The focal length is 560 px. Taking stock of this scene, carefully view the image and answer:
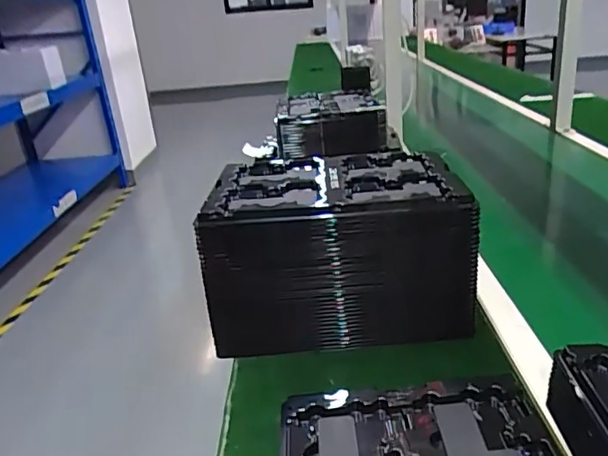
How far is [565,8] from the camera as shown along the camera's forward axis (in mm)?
1433

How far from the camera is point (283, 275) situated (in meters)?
0.604

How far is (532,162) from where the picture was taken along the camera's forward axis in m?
1.412

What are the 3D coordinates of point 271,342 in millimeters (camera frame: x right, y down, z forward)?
(-37, 131, 640)

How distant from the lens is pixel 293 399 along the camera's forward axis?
1.635 ft

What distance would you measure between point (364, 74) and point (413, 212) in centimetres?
96.3

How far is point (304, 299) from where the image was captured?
61.8cm

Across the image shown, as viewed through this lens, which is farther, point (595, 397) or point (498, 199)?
point (498, 199)

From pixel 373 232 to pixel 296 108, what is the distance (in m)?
0.652

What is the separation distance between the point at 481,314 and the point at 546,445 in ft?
0.716

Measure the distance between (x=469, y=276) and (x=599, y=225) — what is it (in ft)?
1.382

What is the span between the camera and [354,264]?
0.598 m

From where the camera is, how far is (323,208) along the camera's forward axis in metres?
0.577

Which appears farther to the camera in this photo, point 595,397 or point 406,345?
point 406,345

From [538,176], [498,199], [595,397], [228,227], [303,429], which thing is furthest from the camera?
[538,176]

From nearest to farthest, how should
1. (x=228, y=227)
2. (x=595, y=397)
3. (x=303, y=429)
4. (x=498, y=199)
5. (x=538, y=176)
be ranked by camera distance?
(x=595, y=397) → (x=303, y=429) → (x=228, y=227) → (x=498, y=199) → (x=538, y=176)

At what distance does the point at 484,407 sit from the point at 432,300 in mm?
164

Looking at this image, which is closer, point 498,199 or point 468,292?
point 468,292

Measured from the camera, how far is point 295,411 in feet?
1.591

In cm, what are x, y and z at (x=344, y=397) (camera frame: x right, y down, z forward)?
(3.6, 15.2, 49.5)

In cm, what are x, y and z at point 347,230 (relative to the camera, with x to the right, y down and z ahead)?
(4.6, 0.2, 58.4)

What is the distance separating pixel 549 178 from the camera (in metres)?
1.361

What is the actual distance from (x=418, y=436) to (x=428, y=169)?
0.339 meters
